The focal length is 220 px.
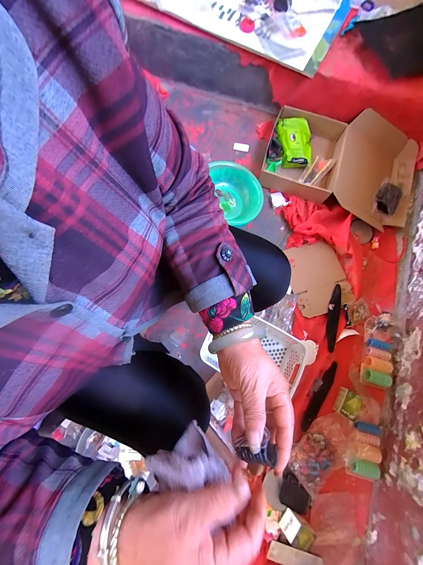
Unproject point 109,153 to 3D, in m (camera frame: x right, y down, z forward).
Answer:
(-0.085, -0.108, 0.186)

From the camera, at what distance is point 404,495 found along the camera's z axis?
1.968ft

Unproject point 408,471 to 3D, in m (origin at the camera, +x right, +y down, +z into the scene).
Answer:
(0.539, 0.517, 0.608)

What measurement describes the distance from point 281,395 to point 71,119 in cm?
30.3

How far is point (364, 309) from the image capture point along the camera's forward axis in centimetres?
78.8

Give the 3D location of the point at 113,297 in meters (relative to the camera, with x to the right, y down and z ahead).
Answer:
(-0.100, 0.015, 0.227)

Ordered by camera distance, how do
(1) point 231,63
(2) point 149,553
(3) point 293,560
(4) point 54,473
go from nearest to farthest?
(2) point 149,553 < (4) point 54,473 < (3) point 293,560 < (1) point 231,63

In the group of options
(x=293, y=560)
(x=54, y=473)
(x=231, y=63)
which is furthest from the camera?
(x=231, y=63)

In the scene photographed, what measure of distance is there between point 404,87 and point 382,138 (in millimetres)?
146

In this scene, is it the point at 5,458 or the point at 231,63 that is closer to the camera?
the point at 5,458

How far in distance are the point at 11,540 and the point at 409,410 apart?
35.65 inches

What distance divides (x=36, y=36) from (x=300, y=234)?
2.670 ft

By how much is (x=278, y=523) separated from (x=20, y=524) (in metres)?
0.743

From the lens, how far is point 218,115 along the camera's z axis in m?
1.017

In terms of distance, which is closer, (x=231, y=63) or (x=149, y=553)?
(x=149, y=553)

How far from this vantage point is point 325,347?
0.752 meters

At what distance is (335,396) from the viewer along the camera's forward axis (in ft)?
2.378

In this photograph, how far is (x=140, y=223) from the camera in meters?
0.228

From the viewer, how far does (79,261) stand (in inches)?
7.47

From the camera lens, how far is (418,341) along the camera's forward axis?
699mm

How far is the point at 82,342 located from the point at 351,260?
2.884ft

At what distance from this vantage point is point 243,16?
0.878m

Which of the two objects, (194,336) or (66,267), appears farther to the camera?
(194,336)
